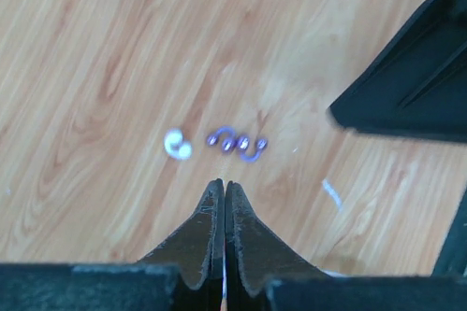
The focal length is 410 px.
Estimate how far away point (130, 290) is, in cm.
3.3
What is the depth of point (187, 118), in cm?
40.8
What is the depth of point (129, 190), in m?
0.403
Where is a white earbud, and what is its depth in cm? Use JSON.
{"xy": [176, 146], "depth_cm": 40.4}
